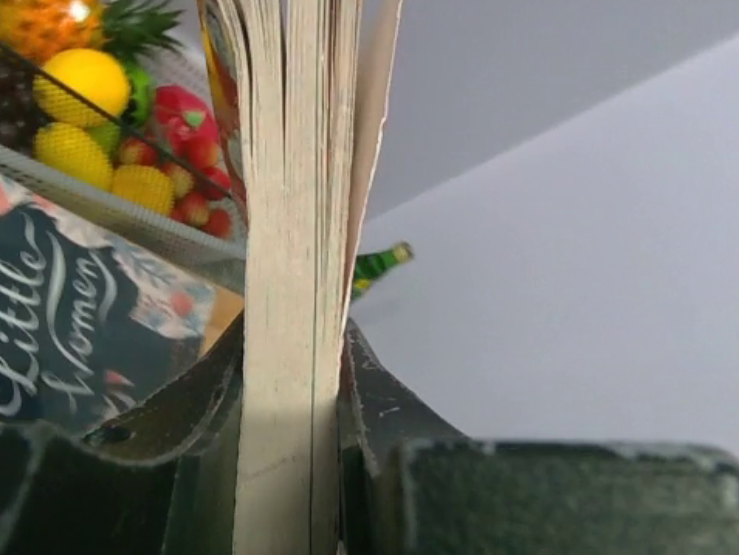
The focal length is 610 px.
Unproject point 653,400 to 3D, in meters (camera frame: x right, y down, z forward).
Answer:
(0.332, 0.144, 0.738)

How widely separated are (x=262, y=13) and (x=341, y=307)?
5.2cm

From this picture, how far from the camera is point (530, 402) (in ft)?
2.669

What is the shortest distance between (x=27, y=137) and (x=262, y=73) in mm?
477

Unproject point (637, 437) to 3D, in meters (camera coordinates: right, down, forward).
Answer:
(0.313, 0.187, 0.736)

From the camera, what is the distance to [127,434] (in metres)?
0.073

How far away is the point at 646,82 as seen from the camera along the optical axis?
2.761 ft

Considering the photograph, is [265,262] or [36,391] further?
[36,391]

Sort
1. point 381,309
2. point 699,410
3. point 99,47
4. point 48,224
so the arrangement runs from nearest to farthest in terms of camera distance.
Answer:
point 48,224
point 99,47
point 699,410
point 381,309

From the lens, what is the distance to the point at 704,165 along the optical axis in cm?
77.5

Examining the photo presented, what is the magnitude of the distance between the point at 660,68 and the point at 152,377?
77.7cm

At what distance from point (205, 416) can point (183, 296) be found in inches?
12.44

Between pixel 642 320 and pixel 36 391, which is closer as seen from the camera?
pixel 36 391

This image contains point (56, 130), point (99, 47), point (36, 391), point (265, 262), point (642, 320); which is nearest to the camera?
point (265, 262)

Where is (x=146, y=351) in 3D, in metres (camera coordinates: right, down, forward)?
(-0.132, 0.044, 0.353)

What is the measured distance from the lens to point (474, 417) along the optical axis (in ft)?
2.789

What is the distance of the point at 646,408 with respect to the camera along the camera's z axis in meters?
0.739

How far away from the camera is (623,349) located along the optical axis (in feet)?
2.527

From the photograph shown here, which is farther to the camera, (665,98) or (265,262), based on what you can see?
(665,98)

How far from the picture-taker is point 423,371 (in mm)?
910

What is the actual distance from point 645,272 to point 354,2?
0.763 metres

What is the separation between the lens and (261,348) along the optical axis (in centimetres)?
9.8

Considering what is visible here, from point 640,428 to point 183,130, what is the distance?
0.626 m
